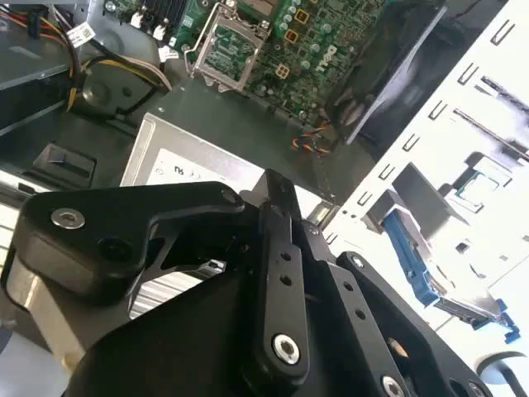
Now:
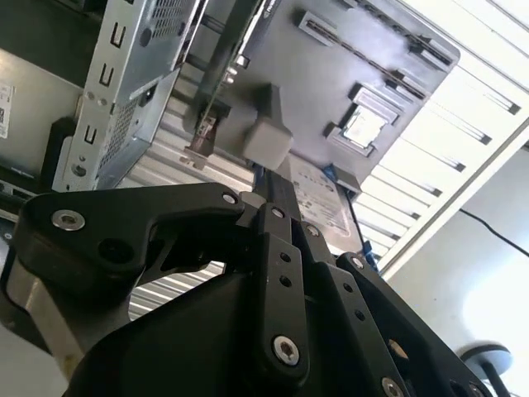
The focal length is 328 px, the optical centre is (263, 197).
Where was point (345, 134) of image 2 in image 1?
[461, 194]
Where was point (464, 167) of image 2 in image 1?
out of view
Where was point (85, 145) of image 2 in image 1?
hidden
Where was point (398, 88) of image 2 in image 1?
[519, 159]
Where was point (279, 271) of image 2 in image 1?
on the gripper
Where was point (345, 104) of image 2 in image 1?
[462, 169]
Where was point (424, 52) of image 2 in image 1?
out of view
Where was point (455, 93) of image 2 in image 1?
out of view
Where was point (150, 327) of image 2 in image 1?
on the gripper
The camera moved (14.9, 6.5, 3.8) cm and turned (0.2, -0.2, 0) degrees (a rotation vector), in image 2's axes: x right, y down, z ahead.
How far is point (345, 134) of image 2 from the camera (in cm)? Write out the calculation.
Same point in image 1: (461, 194)
Lens distortion: small
With the camera's turn undone = (461, 194) rotated by (-0.2, 0.2, 0) degrees = (463, 195)
Parallax in x = 463 - 345 = 118 px
Pixels from centre = 463 - 263 = 200 px
Depth = (focal length * move right - pixels from centre * move ahead) / parallax = (328 * 14.9 - 200 * 3.8) / 118 = (4887.2 - 760) / 118 = 4127.2 / 118 = 35.0 cm
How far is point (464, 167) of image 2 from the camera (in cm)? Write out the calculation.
Same point in image 1: out of view, so can't triangulate
Depth ≈ 38.6 cm
